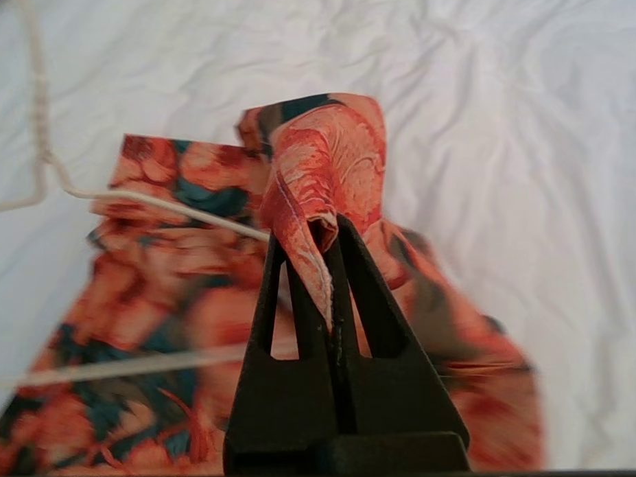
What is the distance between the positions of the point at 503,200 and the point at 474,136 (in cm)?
8.1

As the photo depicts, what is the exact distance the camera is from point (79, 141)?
1.629ft

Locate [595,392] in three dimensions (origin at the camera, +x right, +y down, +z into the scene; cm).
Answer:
(23.9, 13.3, 40.3)

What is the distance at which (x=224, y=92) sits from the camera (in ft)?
1.756

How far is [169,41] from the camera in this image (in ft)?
1.853

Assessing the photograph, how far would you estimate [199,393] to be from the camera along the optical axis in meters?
0.361

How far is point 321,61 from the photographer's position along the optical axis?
55.9cm

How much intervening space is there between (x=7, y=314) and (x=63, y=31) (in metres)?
0.379

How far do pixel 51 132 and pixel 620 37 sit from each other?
69.9 centimetres

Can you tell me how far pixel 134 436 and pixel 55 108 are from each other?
15.62 inches

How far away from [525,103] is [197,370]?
462mm

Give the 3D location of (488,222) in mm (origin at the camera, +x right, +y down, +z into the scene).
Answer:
(173, -17, 469)

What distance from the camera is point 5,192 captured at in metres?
0.465

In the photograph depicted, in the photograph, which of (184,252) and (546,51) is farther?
(546,51)

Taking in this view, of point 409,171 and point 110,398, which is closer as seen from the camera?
point 110,398

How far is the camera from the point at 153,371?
376 mm

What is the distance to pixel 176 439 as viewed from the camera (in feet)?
1.134

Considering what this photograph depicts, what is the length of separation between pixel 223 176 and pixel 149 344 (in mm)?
182

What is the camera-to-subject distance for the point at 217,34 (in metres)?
0.574

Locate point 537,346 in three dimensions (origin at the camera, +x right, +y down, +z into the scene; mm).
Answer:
(199, 99, 420)

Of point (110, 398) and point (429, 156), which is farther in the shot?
point (429, 156)
